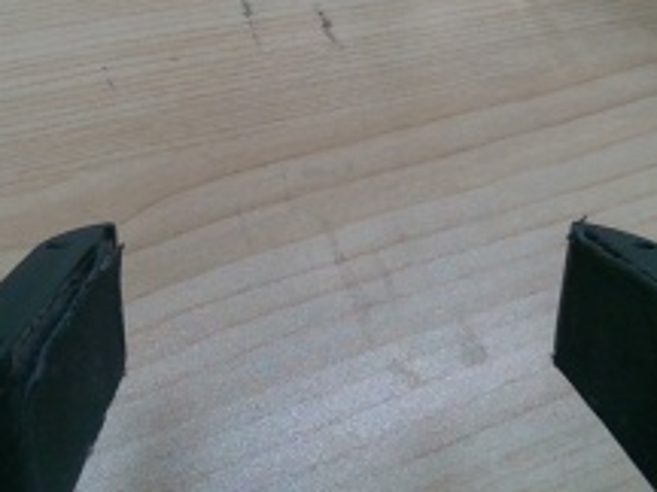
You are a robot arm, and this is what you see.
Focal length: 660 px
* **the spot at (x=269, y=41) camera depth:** 18.6 cm
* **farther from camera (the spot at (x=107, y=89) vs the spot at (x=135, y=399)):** The spot at (x=107, y=89)
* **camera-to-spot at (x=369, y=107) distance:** 17.7 cm
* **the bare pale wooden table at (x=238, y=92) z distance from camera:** 17.6 cm
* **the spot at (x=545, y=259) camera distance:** 16.0 cm
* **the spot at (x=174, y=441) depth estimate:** 13.1 cm
